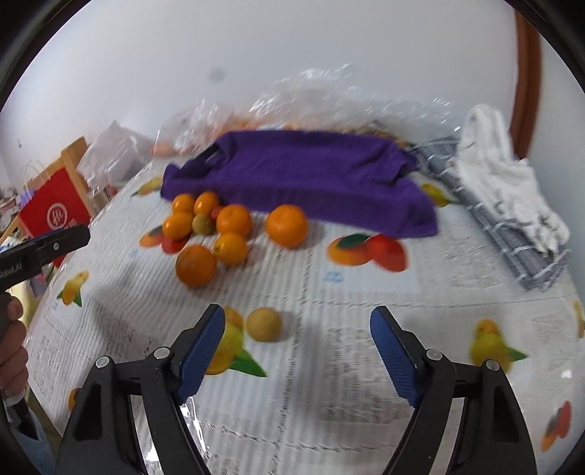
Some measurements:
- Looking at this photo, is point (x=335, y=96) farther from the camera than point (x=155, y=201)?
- yes
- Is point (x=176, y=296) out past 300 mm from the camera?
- no
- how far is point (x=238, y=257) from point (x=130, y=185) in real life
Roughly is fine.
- About 376 mm, straight-line.
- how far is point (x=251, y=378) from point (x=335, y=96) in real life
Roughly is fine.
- 480 mm
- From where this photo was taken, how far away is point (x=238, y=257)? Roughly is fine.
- Point (x=238, y=257) sits about 206 mm away.
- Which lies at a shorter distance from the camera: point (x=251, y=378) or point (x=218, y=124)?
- Point (x=251, y=378), by the look of it.
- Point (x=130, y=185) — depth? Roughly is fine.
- The depth is 374 mm.
